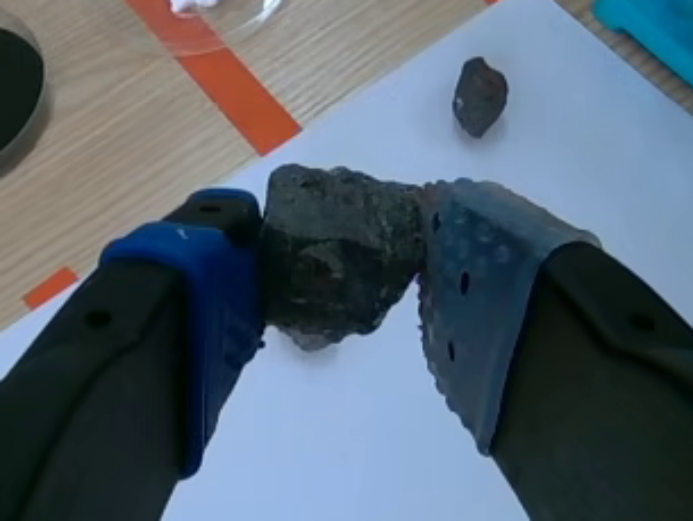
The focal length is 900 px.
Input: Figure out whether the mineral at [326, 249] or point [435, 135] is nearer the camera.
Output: The mineral at [326, 249].
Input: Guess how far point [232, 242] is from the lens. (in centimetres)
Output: The depth is 12.1 centimetres.
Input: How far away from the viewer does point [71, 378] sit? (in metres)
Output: I'd estimate 0.088 metres.
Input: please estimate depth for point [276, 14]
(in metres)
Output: It's 0.362 metres away.
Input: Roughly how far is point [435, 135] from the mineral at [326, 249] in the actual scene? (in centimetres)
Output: They're about 21.7 centimetres apart.
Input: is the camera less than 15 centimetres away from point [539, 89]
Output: No.
